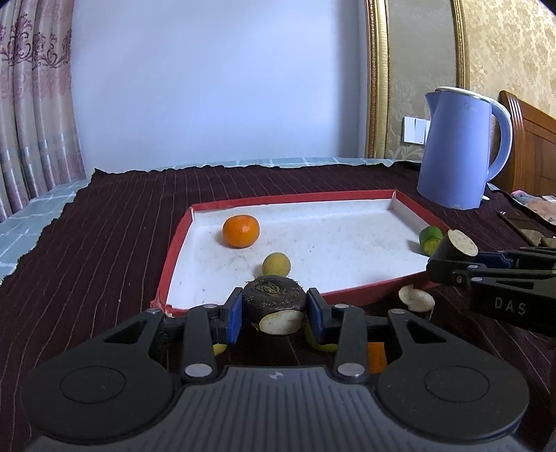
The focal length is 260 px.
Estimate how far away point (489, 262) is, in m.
0.156
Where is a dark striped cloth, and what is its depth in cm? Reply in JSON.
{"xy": [93, 269], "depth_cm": 26.6}
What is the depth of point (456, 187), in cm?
39.7
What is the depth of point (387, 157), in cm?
81.5
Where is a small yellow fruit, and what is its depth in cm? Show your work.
Position in the image: (277, 264)
Edge pixels: (263, 263), (290, 265)
Span in the image = sqrt((290 - 263)^2 + (265 - 263)^2) = 27 px
True span ≈ 2.7 cm
Depth = focal length * true span / span in the image = 260 * 2.7 / 27 = 26.0 cm
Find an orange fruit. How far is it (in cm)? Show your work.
Position in the image: (240, 229)
Edge pixels: (222, 231), (259, 231)
Span in the image = 259 - 222 = 37 px
True span ≈ 4.3 cm
Depth = focal length * true span / span in the image = 260 * 4.3 / 37 = 30.2 cm
